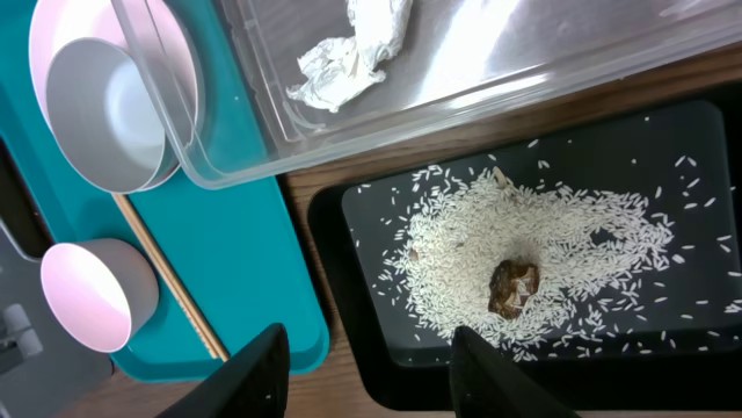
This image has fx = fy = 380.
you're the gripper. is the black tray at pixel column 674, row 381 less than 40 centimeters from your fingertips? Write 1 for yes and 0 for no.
1
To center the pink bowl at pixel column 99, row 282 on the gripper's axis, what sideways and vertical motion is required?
left: 29.0 centimeters, down: 16.8 centimeters
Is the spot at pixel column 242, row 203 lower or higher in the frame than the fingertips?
higher
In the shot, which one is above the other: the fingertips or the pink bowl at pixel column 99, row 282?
the pink bowl at pixel column 99, row 282
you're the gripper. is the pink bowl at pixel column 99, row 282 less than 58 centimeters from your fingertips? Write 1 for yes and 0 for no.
1
